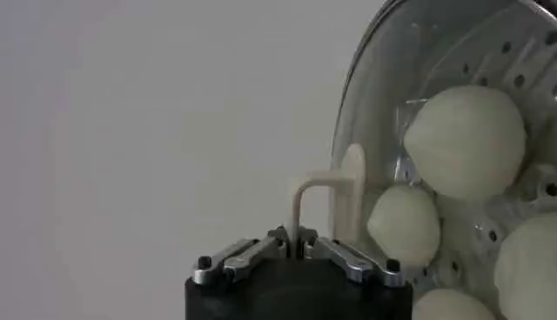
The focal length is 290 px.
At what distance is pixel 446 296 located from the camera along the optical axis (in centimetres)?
20.6

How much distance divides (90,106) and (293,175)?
345mm

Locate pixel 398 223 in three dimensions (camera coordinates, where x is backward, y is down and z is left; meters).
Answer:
(-0.254, 0.056, -0.108)

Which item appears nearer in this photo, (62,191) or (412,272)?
(412,272)

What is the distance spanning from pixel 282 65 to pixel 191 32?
0.140m

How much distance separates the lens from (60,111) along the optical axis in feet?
1.480

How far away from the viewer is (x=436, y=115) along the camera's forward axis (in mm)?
180

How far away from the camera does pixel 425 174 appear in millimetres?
202

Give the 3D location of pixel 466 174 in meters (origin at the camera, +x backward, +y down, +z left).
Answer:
(-0.176, 0.009, -0.117)

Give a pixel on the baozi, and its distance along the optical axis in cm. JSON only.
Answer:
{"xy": [466, 142], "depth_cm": 16.9}

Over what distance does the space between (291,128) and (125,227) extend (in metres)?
0.335

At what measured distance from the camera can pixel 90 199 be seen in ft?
1.590

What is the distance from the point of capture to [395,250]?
0.256 metres

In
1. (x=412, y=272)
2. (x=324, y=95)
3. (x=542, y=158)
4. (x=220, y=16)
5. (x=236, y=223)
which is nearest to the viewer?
(x=542, y=158)

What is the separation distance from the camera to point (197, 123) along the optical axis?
1.478ft

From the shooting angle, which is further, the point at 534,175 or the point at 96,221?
the point at 96,221

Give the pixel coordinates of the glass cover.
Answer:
(392, 104)

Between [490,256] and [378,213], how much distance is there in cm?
9.3

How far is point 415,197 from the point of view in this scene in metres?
0.255
